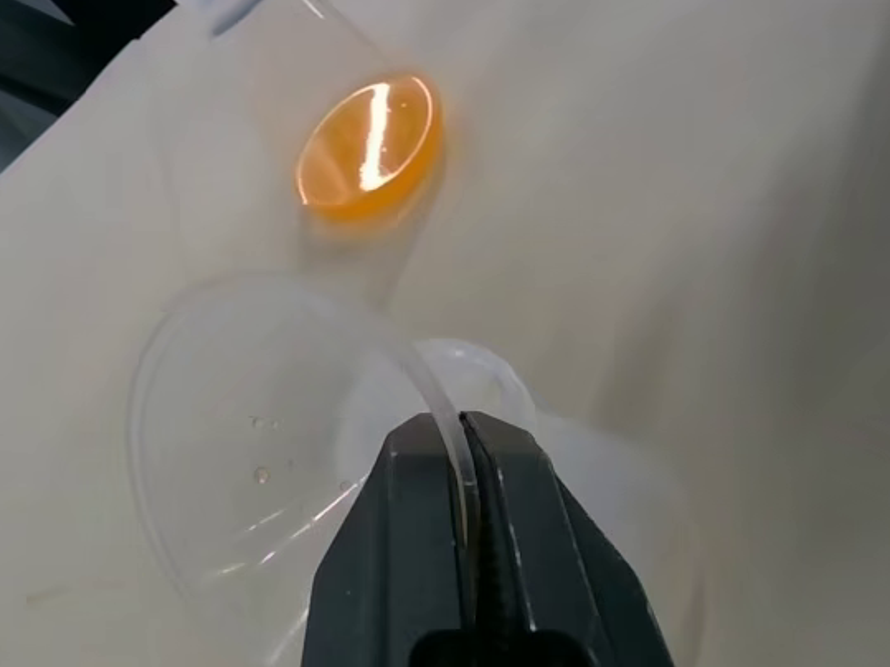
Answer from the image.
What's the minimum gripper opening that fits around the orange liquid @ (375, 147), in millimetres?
approx. 81 millimetres
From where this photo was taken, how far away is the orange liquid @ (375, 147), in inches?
approx. 12.4 inches
